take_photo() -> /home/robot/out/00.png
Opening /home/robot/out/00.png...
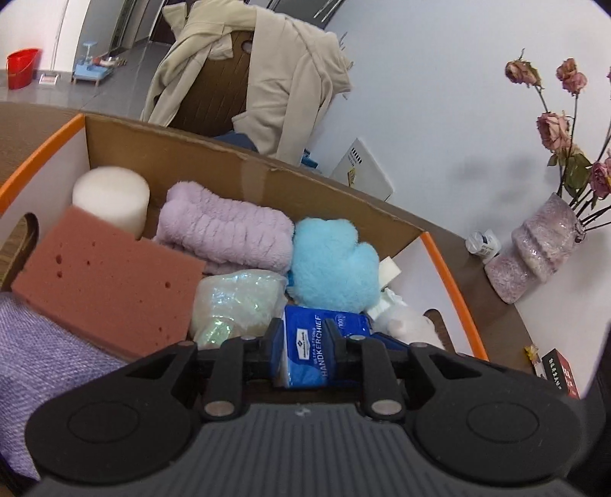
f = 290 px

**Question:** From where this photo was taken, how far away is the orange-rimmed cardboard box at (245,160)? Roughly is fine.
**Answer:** 8 inches

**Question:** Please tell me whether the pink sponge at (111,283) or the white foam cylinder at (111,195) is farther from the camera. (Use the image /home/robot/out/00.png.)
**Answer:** the white foam cylinder

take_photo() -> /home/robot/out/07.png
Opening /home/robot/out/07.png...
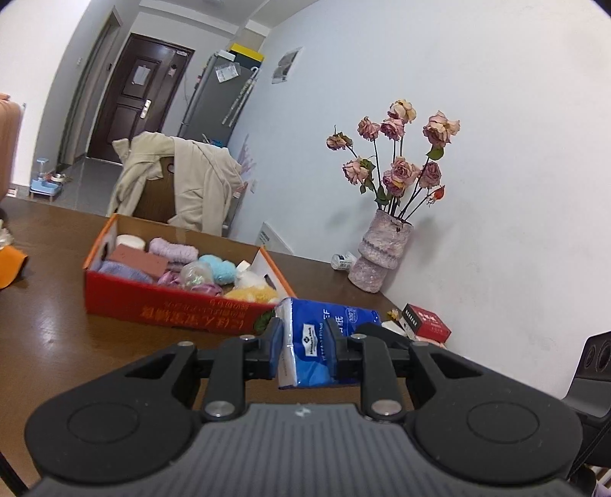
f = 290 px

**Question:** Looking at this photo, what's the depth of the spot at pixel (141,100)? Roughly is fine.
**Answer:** 137 inches

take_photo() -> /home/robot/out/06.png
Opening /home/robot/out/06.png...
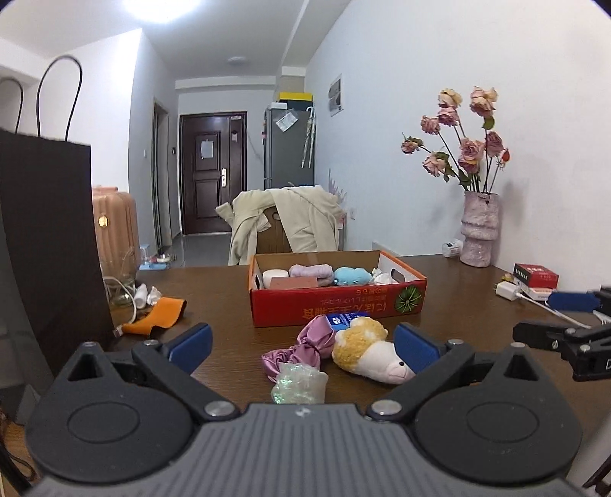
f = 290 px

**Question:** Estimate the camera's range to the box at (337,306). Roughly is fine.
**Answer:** 19 inches

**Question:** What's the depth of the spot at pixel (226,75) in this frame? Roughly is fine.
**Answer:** 150 inches

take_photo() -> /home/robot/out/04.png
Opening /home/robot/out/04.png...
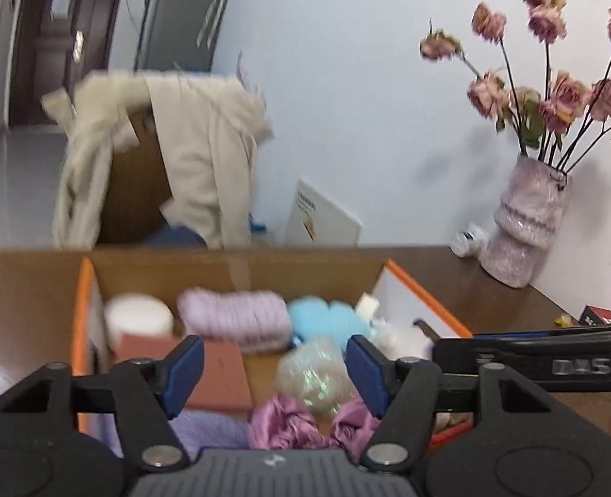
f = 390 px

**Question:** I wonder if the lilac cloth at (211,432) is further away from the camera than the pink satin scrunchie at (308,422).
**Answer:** no

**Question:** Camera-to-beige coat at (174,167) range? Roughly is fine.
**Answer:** 36 inches

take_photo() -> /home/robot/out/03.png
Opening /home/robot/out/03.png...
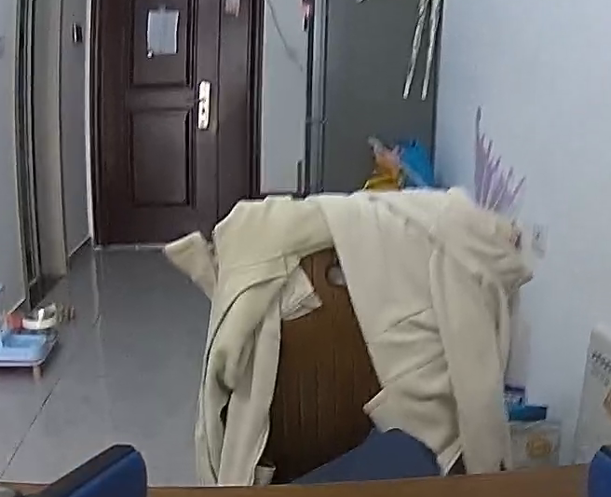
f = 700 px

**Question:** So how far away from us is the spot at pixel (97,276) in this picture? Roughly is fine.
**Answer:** 160 inches

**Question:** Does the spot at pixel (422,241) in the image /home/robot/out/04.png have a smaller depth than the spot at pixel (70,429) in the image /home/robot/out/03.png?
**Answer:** yes

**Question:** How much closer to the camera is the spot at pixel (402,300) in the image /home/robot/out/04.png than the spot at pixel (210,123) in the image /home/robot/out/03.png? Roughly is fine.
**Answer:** 167 inches

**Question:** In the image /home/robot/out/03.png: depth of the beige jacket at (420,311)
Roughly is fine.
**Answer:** 45 inches

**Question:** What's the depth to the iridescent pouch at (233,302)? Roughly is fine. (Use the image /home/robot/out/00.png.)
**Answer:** 6 inches

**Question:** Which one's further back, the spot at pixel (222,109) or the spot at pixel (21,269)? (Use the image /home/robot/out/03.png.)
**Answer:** the spot at pixel (222,109)

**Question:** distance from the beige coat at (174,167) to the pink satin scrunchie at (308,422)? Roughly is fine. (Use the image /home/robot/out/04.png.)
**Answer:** 32 inches

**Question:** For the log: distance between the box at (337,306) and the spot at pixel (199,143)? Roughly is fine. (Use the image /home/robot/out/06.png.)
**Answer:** 188 inches

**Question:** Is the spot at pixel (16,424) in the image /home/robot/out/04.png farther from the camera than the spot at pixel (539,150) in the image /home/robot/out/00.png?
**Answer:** no

